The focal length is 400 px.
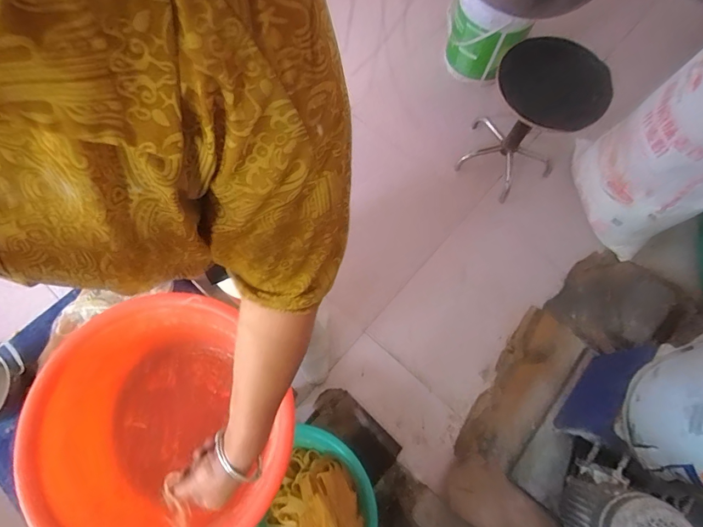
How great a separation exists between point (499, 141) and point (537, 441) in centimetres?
95.9

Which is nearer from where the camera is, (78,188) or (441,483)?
(78,188)

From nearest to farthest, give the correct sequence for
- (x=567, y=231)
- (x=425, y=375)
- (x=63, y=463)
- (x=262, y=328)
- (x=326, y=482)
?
(x=262, y=328) → (x=63, y=463) → (x=326, y=482) → (x=425, y=375) → (x=567, y=231)

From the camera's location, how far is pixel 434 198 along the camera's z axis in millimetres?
1463

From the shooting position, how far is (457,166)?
1482 millimetres

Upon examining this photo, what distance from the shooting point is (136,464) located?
2.425 ft

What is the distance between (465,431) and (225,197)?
1.159 m

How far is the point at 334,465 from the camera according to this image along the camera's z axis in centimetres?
102.0

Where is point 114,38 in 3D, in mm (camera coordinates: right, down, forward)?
(-99, -95, 167)

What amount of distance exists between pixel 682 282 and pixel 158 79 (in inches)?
63.61

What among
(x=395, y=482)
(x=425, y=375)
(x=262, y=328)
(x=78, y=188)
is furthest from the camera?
(x=425, y=375)

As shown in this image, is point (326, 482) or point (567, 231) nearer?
point (326, 482)

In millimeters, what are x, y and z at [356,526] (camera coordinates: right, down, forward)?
(10, 604, 917)

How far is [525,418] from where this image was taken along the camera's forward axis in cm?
121.0

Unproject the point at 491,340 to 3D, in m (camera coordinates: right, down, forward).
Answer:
(0.441, 0.245, 1.301)

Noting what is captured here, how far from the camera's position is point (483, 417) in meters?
1.216

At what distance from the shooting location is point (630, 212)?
1.224 meters

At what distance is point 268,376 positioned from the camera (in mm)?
456

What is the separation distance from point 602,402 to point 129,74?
1.332m

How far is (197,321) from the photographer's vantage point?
29.59 inches

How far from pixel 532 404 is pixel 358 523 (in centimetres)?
62.3

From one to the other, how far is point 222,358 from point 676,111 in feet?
3.870

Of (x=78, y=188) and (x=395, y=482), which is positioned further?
(x=395, y=482)
